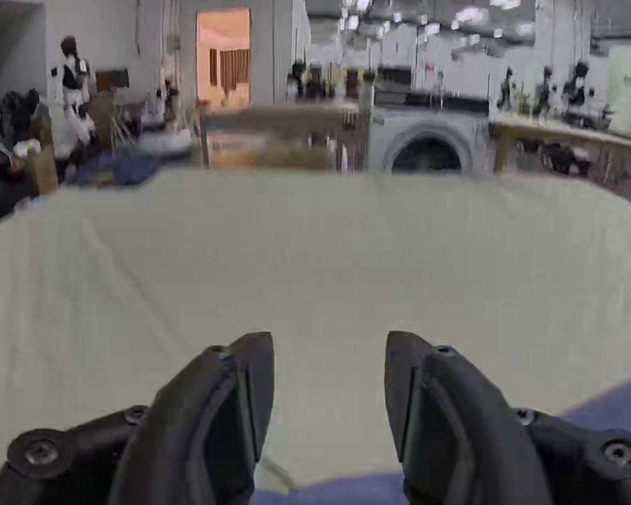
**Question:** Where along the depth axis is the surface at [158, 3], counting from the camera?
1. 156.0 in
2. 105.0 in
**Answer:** 1

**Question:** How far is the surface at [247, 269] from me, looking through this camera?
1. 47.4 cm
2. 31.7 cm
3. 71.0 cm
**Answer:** 1

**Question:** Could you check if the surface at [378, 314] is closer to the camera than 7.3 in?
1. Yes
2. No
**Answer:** 2

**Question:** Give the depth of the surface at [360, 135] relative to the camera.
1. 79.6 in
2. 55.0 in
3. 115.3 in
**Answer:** 2

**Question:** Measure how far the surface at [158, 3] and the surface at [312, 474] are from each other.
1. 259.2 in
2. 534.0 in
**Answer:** 1

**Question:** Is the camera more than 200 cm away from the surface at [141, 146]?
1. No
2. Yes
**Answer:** 2

